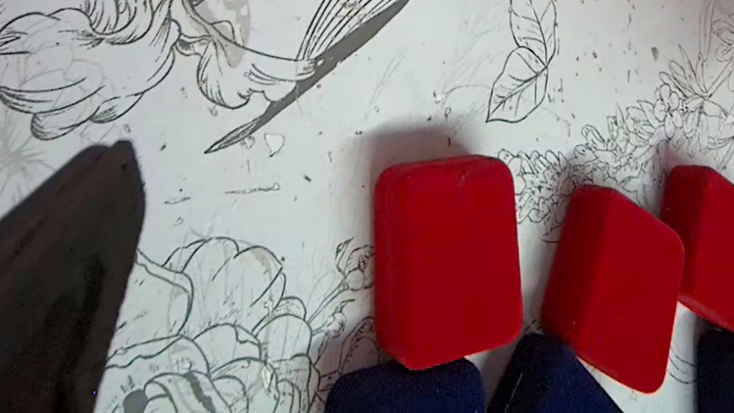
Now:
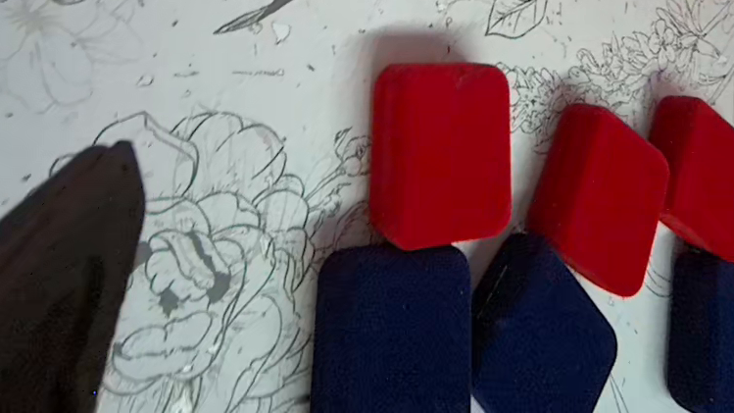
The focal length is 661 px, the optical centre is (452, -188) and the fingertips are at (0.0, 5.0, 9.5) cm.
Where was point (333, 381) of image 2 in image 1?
out of view
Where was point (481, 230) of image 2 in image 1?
[494, 337]
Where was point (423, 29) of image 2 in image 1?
[422, 123]
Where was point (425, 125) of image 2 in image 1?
[428, 226]
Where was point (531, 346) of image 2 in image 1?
out of view
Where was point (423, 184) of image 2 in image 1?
[430, 292]
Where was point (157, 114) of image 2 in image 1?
[147, 247]
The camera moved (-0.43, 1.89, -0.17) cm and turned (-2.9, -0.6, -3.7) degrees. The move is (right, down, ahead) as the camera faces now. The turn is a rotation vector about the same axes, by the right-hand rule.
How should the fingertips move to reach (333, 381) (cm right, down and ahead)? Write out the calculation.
In image 1: out of view, so can't triangulate
Depth by eye ≈ 21.8 cm
Right of the camera ≈ -3.9 cm
Down from the camera ≈ 17.6 cm
From the fingertips = (right, down, depth) − fingertips = (-3.9, 17.6, 21.8) − (0.0, 5.0, 9.5) = (-3.9, 12.6, 12.3) cm
If I closed now, would that point be between the fingertips? no
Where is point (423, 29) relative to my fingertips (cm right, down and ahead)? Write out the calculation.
In image 1: (422, 123)
Lens distortion: small, but non-square pixels can throw off triangulation
Depth by eye ≈ 27.9 cm
Right of the camera ≈ -1.2 cm
Down from the camera ≈ 8.6 cm
From the fingertips = (right, down, depth) − fingertips = (-1.2, 8.6, 27.9) − (0.0, 5.0, 9.5) = (-1.2, 3.6, 18.4) cm
If I closed now, would that point be between the fingertips? no
